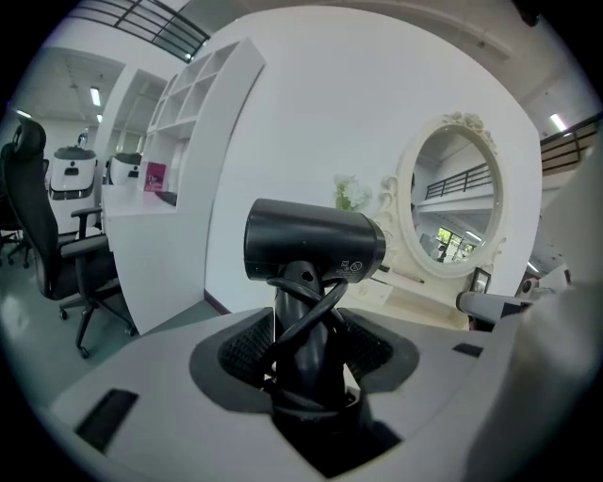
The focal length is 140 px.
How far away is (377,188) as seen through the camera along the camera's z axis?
0.49 metres

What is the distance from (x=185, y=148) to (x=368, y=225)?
163.1 centimetres

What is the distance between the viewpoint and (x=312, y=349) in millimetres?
78

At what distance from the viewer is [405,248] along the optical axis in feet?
1.48

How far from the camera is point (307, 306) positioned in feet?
0.32

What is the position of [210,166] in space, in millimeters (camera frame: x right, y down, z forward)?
(-552, -439, 708)

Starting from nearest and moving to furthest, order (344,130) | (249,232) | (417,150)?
(249,232) → (417,150) → (344,130)

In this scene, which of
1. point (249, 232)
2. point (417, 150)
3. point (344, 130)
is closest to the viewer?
point (249, 232)

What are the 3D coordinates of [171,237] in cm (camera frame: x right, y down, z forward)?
(-74.1, -0.9, 63.1)

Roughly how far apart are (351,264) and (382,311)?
0.38m

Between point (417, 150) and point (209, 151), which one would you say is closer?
point (417, 150)

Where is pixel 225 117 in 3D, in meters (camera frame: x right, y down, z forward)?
(-0.463, -0.735, 0.632)

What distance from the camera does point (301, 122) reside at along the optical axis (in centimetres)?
57.6

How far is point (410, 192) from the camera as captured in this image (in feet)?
1.37

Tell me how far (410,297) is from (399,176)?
1.479 ft

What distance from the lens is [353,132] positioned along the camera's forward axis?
49.7 cm

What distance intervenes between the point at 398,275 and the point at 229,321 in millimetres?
542

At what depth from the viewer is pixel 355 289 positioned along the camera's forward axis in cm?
38.7

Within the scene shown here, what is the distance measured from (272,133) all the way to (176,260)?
3.044 feet

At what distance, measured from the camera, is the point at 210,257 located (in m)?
0.91

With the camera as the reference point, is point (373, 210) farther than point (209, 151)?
No

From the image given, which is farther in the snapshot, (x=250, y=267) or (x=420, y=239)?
(x=420, y=239)

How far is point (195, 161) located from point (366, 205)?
88.6 cm
